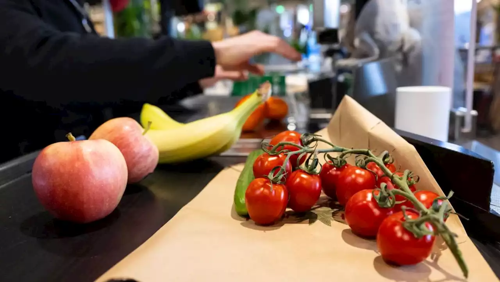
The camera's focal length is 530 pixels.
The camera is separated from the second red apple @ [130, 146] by 0.510 m.
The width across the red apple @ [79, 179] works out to 0.077 m.
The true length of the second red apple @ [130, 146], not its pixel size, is 0.066 m.
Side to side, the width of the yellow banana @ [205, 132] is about 0.042 m.
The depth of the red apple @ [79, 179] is 0.430 m.
